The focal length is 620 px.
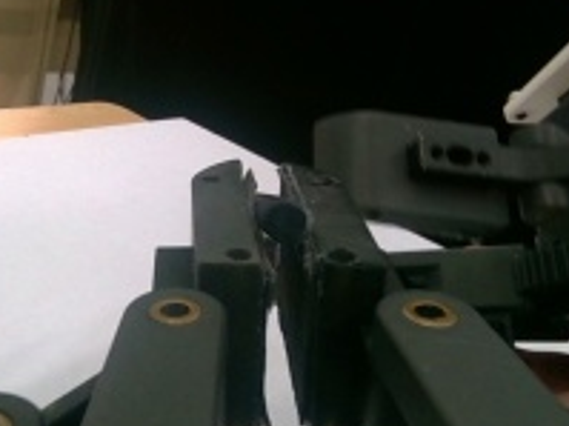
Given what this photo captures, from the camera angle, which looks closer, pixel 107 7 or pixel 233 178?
pixel 233 178

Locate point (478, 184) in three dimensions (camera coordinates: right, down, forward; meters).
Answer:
(0.044, -0.007, 0.149)

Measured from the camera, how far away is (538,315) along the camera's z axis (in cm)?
19.6

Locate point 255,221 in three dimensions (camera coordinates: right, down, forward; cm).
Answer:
(-0.5, 0.1, 9.8)

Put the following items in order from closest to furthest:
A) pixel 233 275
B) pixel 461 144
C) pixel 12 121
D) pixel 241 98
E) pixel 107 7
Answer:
1. pixel 233 275
2. pixel 461 144
3. pixel 12 121
4. pixel 241 98
5. pixel 107 7

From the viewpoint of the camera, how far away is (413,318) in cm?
7.7

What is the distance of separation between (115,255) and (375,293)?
29.1cm

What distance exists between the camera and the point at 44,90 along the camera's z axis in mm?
1816

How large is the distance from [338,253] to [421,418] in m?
0.027

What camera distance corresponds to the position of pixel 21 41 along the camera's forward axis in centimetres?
172.1

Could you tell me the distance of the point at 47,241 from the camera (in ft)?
1.123

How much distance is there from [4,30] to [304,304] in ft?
6.045

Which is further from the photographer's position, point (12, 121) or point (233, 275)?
point (12, 121)

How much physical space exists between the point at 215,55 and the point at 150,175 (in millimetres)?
899

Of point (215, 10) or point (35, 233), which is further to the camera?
point (215, 10)

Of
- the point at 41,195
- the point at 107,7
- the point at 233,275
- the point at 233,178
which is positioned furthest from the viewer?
the point at 107,7

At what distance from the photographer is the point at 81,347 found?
0.274 metres

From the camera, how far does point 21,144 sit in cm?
45.1

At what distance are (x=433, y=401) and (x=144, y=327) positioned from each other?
0.106 ft

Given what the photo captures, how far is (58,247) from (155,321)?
29.1 cm

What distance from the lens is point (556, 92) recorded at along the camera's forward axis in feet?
0.699

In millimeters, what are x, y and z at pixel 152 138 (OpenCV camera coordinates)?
(-118, -66, 543)

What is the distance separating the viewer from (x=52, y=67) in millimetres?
1796
